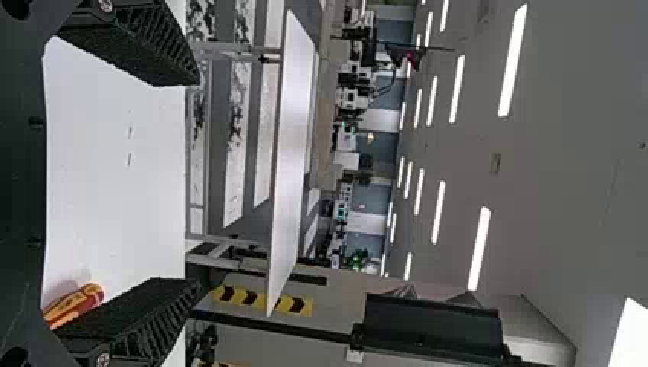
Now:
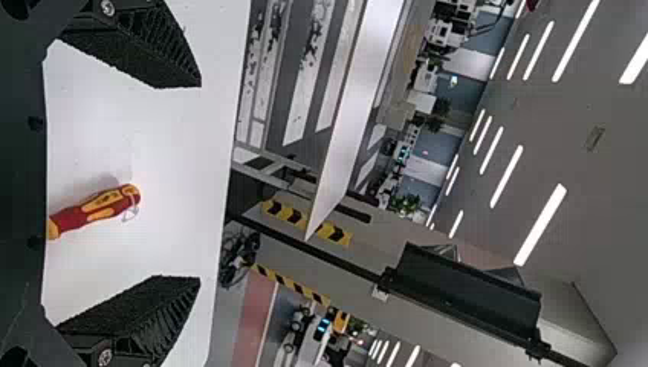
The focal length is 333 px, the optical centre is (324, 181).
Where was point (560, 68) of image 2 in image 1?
[453, 111]
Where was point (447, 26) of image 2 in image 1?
[353, 92]
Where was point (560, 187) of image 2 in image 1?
[484, 210]
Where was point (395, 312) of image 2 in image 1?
out of view
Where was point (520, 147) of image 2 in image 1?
[442, 182]
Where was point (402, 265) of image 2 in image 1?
[368, 318]
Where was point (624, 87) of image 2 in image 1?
[503, 119]
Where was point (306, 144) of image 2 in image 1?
[247, 221]
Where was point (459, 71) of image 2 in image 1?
[373, 127]
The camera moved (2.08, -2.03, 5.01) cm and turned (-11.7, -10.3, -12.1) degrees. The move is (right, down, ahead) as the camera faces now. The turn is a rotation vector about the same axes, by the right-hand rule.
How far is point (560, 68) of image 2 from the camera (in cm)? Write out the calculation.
Same point in image 1: (453, 111)
Lens distortion: small
Without the rotation = (453, 111) rotated by (11.7, 10.3, 12.1) degrees = (561, 66)
Disparity in y = 66 − 68 = -2 px, too small to triangulate
Depth ≈ 548.0 cm
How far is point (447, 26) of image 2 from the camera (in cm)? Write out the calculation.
Same point in image 1: (353, 92)
Lens distortion: small
Without the rotation = (353, 92) rotated by (11.7, 10.3, 12.1) degrees = (448, 25)
Disparity in x = 448 − 447 = 1 px, too small to triangulate
Depth ≈ 821.3 cm
